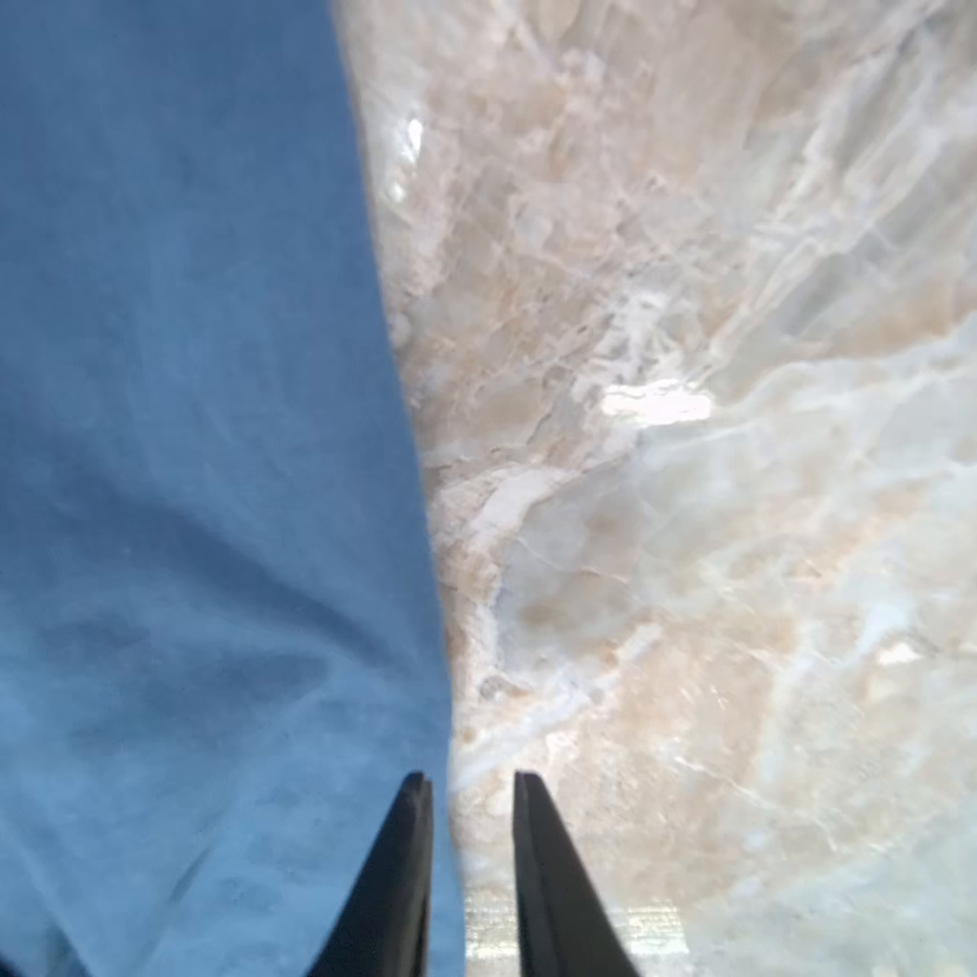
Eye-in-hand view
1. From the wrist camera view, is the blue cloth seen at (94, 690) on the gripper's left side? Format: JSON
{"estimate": true}
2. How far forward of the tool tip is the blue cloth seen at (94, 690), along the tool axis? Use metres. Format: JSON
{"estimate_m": 0.018}
